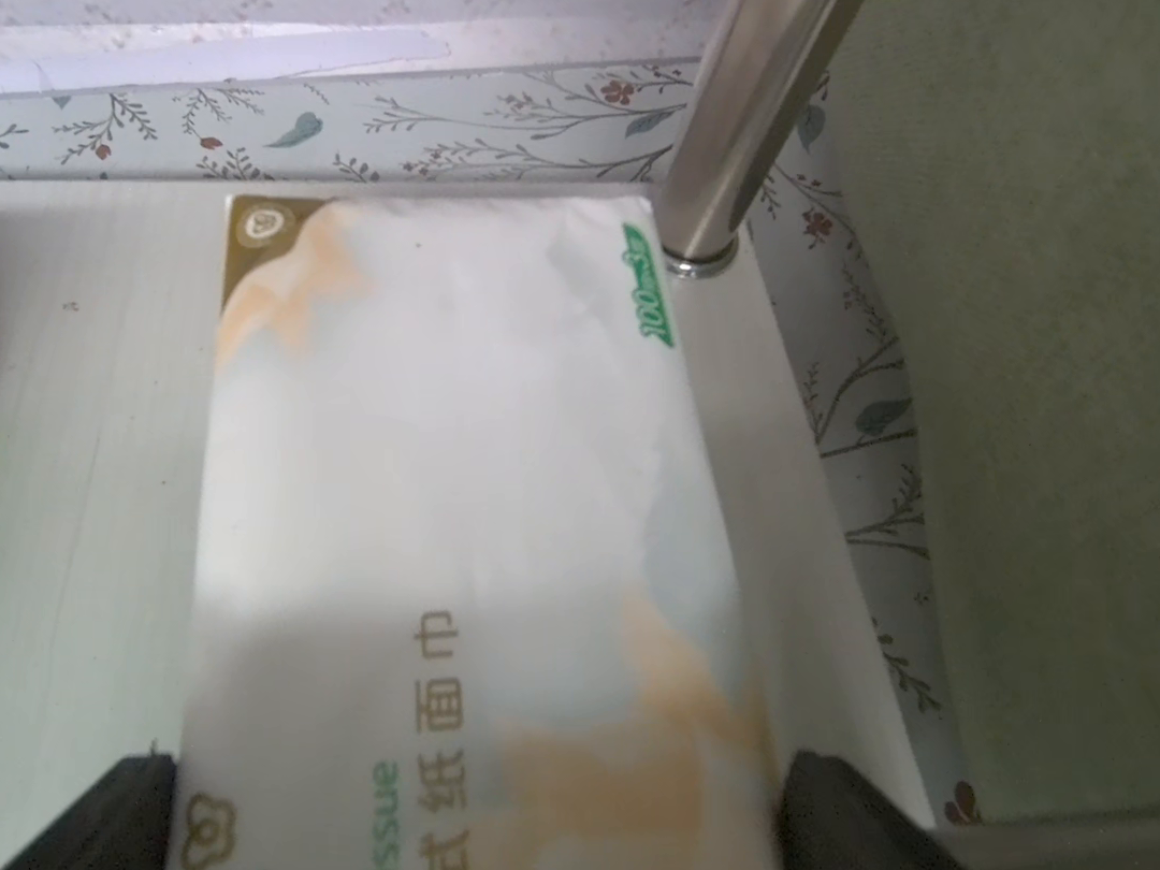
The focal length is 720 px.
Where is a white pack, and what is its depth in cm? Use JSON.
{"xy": [460, 453], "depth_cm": 11.3}
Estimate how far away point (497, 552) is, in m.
0.106
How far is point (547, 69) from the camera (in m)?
0.364
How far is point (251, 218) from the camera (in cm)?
13.7
